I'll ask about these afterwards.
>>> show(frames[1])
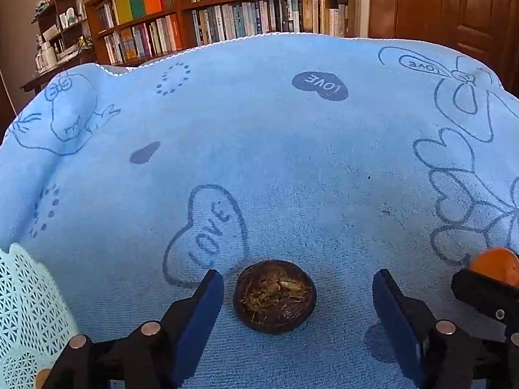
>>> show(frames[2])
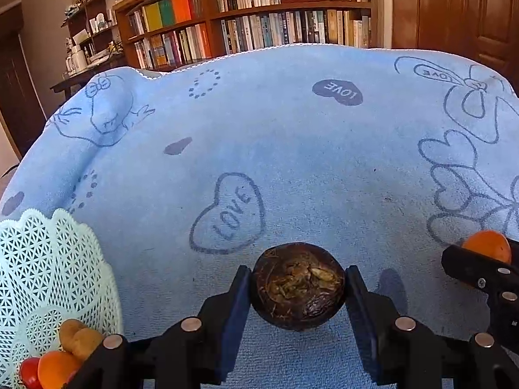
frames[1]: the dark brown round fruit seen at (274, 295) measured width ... 4 centimeters.
